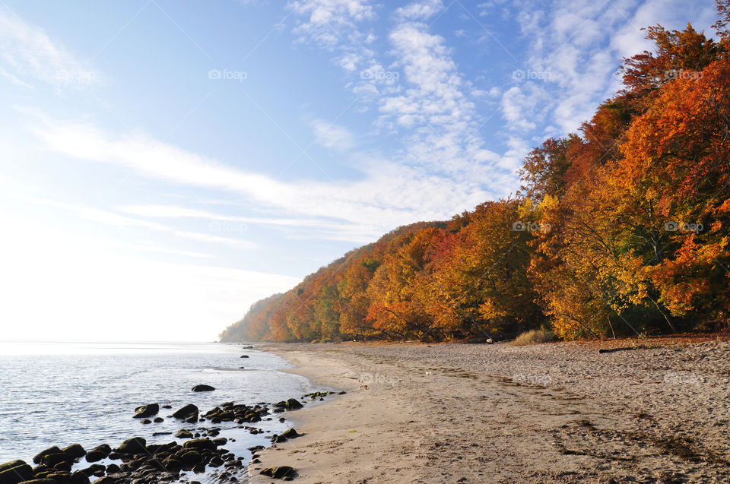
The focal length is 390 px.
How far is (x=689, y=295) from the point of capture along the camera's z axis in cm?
2073

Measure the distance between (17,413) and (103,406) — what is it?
3.73 metres

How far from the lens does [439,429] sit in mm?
10273

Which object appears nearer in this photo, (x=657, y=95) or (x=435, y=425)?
(x=435, y=425)

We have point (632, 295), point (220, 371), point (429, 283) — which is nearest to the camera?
point (632, 295)

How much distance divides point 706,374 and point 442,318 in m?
32.2

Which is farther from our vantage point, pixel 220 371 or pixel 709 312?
pixel 220 371

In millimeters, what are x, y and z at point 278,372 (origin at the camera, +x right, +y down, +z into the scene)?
(-8359, 12668, 37312)

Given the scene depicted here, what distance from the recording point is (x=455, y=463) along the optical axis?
7441 mm

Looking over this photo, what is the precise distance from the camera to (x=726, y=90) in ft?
65.0

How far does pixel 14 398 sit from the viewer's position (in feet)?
82.0

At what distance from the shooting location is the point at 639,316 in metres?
26.1

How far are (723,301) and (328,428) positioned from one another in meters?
23.1

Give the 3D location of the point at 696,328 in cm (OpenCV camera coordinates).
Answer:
(2005, 524, 2327)

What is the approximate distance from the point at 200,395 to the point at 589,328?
27345 mm

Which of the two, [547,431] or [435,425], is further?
[435,425]

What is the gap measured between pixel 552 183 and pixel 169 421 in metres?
56.3

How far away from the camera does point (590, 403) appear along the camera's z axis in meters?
11.9

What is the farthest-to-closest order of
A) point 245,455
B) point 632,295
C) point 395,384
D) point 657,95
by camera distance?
point 657,95, point 632,295, point 395,384, point 245,455

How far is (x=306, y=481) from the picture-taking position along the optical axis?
7645 millimetres

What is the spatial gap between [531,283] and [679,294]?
18.8 metres

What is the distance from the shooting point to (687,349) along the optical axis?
61.3 feet

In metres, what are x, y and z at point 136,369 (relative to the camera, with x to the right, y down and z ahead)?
(-27.60, 15.43, 46.53)
